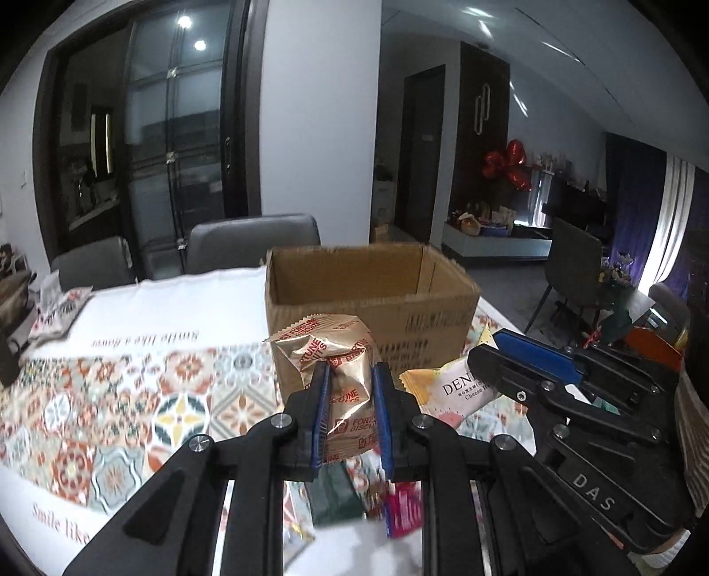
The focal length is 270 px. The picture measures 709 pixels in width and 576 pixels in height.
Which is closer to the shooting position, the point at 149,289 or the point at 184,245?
the point at 149,289

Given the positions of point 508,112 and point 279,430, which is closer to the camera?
point 279,430

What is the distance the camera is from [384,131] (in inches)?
128.04

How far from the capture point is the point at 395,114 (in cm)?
295.7

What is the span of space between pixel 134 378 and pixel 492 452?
469mm

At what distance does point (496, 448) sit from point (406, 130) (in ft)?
12.045

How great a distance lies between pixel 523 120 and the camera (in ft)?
6.634

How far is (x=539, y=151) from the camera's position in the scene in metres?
2.234

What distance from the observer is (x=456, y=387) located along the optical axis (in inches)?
4.93

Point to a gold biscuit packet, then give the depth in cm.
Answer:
(336,350), 11.7 cm

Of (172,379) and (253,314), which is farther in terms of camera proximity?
(253,314)

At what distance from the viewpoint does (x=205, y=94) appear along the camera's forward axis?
942mm

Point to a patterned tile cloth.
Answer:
(111, 407)

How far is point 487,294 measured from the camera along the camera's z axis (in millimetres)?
2076

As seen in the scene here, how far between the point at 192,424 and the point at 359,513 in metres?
0.226

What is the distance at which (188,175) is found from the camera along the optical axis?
115.0 centimetres

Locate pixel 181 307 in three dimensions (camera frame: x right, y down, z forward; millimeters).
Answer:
(-356, 12, 495)

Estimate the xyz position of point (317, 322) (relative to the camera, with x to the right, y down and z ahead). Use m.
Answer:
(-0.017, 0.010, 0.136)

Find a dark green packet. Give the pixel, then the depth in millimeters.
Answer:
[334,496], 216 millimeters

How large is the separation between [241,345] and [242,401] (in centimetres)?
11.5

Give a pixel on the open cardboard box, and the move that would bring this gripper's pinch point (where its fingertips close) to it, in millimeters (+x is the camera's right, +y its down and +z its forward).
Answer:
(372,288), offset (33, -55, 285)
